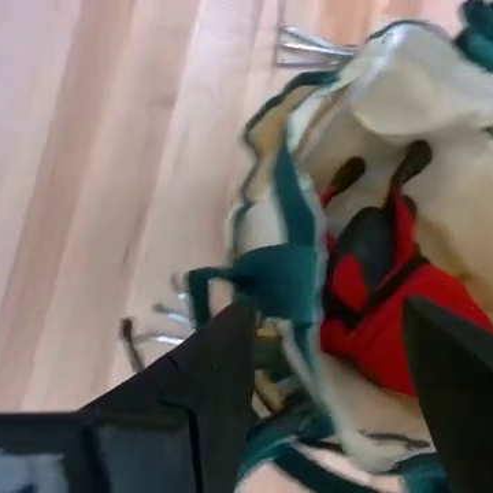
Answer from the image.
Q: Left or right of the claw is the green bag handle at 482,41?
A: Right.
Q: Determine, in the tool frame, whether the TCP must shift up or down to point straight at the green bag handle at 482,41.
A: Up.
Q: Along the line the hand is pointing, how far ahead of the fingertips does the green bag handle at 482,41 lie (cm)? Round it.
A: Approx. 11 cm.
